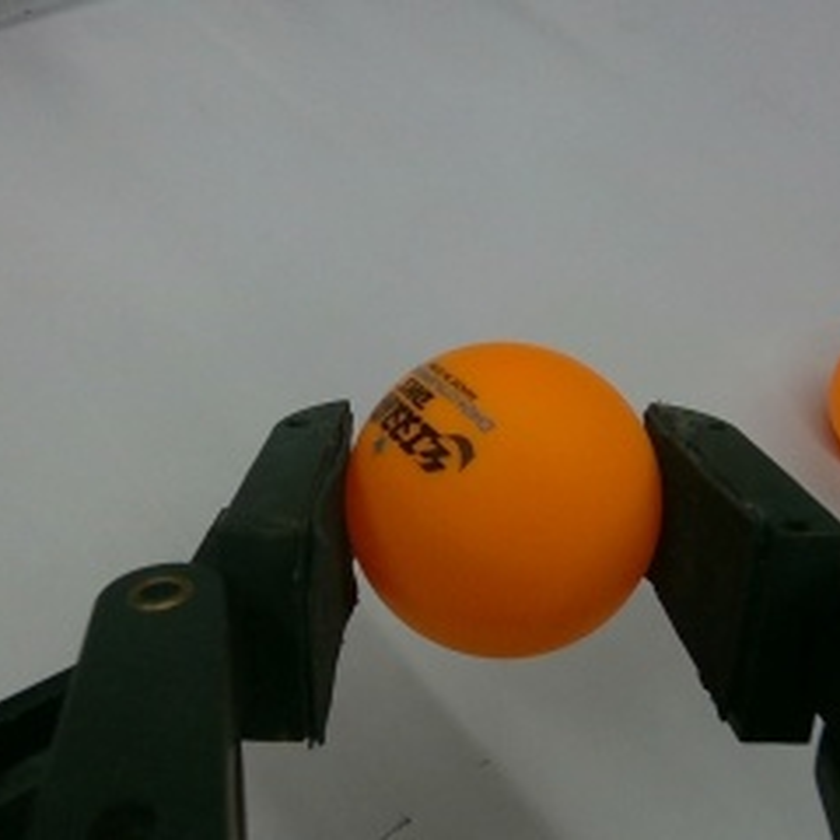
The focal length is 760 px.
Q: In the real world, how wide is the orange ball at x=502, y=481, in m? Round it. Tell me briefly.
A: About 0.03 m across.
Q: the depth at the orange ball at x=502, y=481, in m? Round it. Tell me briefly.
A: Estimated at 0.07 m.
